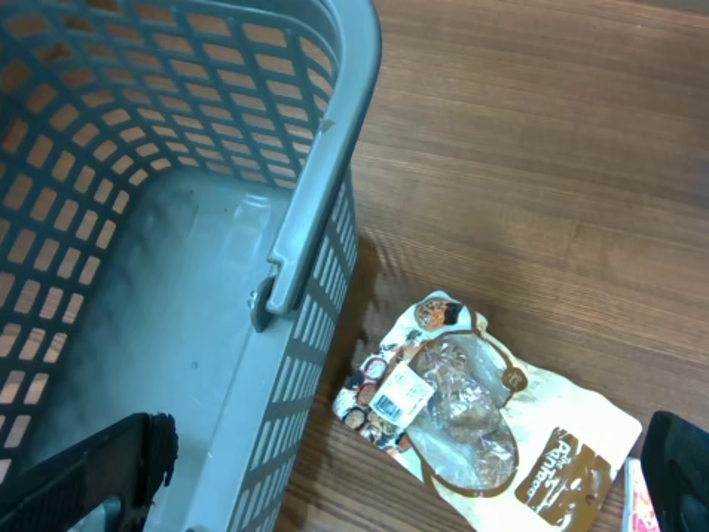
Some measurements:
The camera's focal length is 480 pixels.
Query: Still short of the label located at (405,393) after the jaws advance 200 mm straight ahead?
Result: yes
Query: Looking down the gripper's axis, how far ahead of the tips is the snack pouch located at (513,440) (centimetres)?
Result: 23 cm
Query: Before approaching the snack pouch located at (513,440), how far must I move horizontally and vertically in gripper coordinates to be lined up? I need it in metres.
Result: right: 0.09 m; down: 0.23 m
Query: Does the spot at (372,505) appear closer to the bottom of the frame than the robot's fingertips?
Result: yes
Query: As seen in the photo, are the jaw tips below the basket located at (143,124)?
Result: yes
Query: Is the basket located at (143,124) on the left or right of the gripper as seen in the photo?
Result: left
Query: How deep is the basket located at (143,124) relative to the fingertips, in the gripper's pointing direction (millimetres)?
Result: 356 mm
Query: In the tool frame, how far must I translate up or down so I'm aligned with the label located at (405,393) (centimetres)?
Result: down: 21 cm
